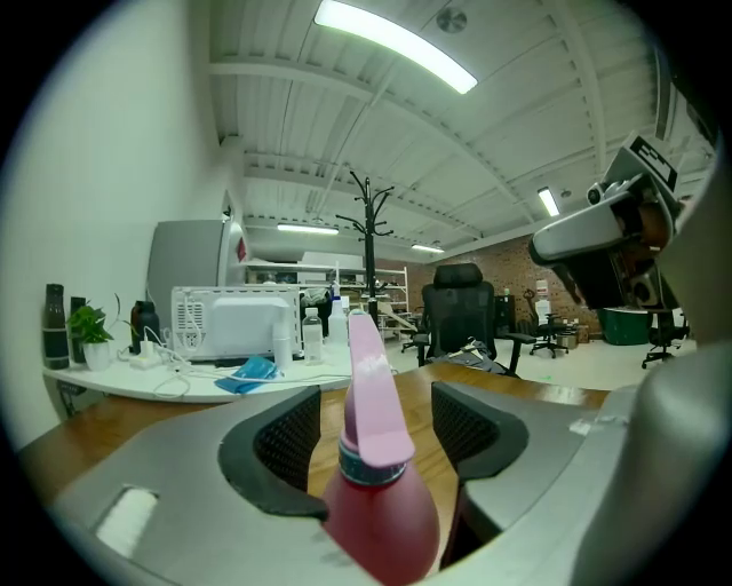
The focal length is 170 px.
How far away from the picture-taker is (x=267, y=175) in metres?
1.883

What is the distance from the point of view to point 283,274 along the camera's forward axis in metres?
3.758

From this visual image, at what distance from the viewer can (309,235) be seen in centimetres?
392.7

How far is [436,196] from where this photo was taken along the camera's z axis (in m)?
2.758

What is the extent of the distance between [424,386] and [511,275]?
4.443 m

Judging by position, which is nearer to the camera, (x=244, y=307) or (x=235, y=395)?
(x=235, y=395)

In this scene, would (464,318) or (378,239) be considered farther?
(378,239)

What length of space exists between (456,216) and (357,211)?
2.196 meters

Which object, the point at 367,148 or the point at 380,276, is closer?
the point at 367,148

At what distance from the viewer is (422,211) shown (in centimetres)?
311.3

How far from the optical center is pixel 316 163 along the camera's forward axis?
1923 mm

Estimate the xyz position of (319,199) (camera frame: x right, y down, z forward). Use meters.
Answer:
(-0.895, -1.685, 2.786)

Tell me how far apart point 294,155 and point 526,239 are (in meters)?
4.743

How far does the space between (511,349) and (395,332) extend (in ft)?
8.280

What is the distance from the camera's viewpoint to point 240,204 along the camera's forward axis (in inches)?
72.72

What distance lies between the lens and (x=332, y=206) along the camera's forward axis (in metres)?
3.033

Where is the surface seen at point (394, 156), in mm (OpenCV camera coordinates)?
(314, -1806, 1893)

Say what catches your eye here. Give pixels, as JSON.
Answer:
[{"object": "bottle", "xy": [373, 468]}]
